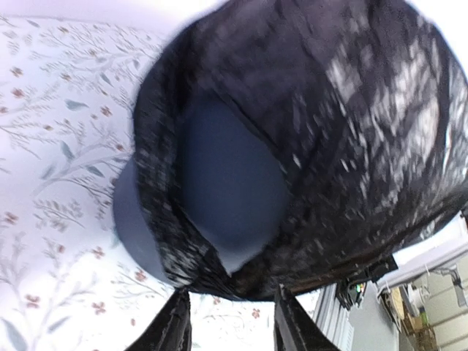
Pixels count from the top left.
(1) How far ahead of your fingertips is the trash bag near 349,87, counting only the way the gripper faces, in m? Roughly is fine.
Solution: 0.03
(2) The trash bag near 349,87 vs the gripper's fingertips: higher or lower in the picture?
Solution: higher
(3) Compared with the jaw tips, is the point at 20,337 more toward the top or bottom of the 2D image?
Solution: bottom
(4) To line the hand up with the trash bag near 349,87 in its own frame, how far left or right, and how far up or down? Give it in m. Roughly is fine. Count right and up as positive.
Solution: [0.05, 0.08]
